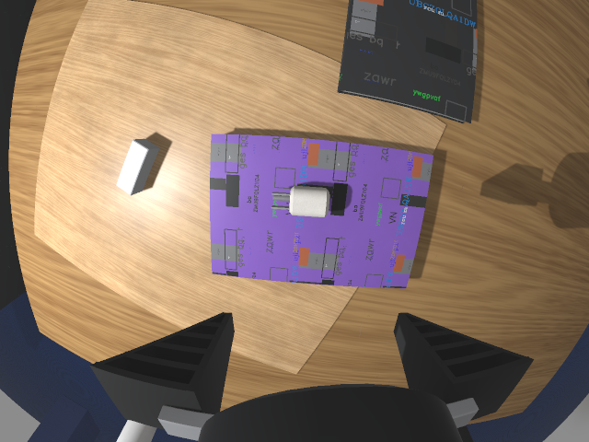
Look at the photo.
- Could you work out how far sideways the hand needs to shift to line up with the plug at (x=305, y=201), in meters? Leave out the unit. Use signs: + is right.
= -0.001
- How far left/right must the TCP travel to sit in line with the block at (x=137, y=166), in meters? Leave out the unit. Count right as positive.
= -0.179
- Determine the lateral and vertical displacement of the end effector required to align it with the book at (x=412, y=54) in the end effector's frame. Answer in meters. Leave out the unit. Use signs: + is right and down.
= +0.108, -0.161
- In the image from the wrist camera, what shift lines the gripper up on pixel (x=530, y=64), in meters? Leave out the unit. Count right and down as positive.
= +0.302, -0.199
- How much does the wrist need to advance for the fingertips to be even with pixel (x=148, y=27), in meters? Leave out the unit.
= 0.205
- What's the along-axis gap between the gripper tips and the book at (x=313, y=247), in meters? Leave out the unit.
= 0.166
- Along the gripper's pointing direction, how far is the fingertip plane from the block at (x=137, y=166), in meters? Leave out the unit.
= 0.172
